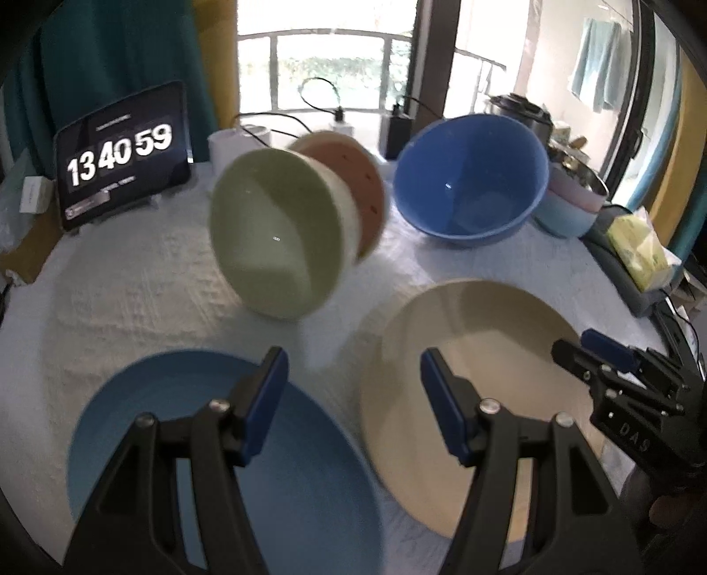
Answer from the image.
which is nearer, the large blue bowl at pixel (473, 182) or the blue plate at pixel (294, 472)
Going with the blue plate.
I want to know how far the pink bowl at pixel (354, 173) is from the camera.
It's roughly 180mm from the lens.
What's the camera-distance offset of the spot at pixel (418, 86) beyond the green bowl at pixel (274, 239)?
About 183mm.
depth of the beige plate at pixel (477, 354)
185mm or so.
How far off is the spot at pixel (156, 311) from whoever took this picture?
That's 189mm.
The spot at pixel (189, 370) is how far from the camera?
138mm, roughly.
Can you tell me whether the spot at pixel (285, 469) or the spot at pixel (502, 382) is closer to the camera?
The spot at pixel (285, 469) is closer.
